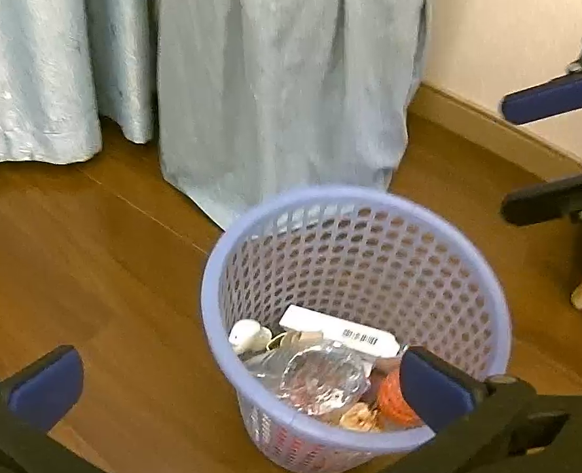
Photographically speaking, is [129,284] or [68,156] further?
[68,156]

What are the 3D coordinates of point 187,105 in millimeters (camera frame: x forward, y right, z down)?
(604, -131, -170)

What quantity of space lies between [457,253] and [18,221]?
57.7 cm

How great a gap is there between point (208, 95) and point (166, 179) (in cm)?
17.9

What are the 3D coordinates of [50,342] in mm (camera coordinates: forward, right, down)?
(505, -275, 123)

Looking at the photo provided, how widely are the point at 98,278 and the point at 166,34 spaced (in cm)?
31.8

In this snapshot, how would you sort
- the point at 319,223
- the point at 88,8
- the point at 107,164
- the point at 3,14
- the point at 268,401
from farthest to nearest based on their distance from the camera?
the point at 107,164 → the point at 88,8 → the point at 3,14 → the point at 319,223 → the point at 268,401

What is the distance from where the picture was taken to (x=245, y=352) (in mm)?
357

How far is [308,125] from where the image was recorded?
0.614m

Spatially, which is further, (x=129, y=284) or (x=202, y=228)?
(x=202, y=228)

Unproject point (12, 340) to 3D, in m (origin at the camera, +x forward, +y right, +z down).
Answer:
(0.497, -0.323, 0.124)

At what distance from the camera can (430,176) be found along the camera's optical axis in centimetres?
81.3

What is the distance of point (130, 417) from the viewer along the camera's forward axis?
46.3cm

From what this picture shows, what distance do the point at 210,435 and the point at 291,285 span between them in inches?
6.90

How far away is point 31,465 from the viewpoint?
0.060 metres

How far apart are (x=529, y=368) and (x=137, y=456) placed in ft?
1.595

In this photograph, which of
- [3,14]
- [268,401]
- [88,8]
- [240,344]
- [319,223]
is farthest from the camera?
[88,8]

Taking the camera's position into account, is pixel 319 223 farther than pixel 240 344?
Yes

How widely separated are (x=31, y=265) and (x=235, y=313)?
0.336 meters

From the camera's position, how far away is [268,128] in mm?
577

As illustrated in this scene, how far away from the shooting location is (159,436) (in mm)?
455

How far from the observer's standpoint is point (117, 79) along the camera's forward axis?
26.12 inches

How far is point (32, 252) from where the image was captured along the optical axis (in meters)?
0.590
